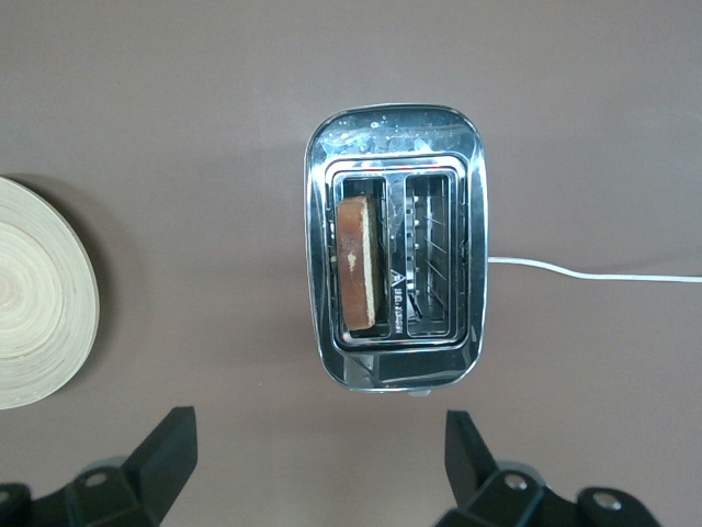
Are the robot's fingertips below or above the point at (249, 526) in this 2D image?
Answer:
above
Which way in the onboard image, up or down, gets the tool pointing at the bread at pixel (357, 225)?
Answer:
up
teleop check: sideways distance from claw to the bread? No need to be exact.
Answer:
15mm right
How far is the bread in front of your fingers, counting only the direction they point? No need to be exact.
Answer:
around 161mm
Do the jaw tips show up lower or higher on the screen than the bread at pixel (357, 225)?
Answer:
lower
